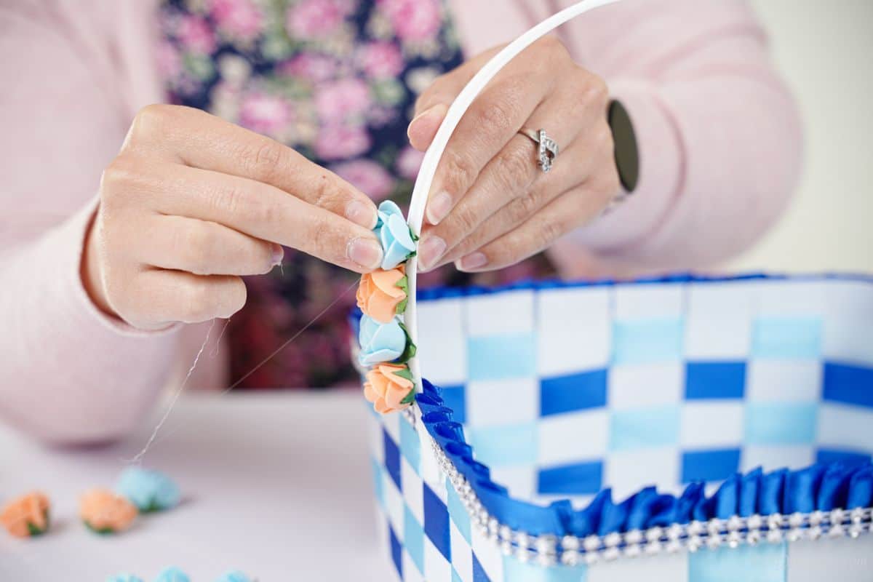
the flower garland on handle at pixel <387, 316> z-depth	473 mm
